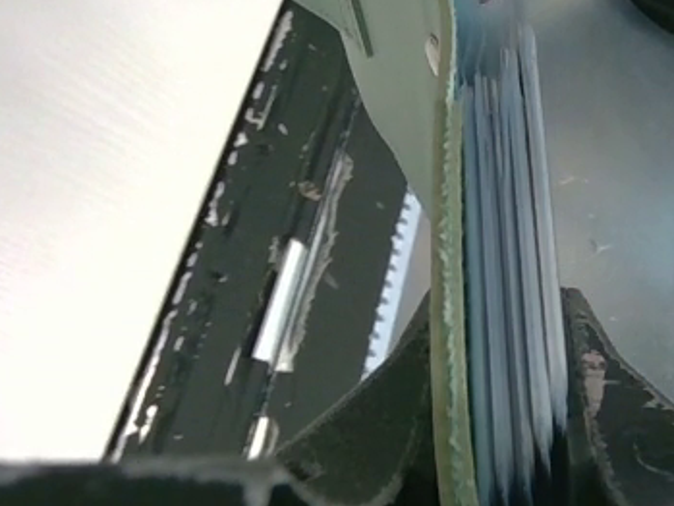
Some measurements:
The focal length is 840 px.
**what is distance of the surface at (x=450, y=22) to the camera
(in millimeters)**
96 millimeters

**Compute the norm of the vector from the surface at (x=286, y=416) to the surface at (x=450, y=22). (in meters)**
0.363 meters

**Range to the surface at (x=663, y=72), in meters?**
0.780 meters

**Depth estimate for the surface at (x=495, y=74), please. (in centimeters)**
9.8 centimeters

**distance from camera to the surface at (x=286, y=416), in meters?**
0.441 meters

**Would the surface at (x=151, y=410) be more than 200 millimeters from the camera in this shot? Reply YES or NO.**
YES

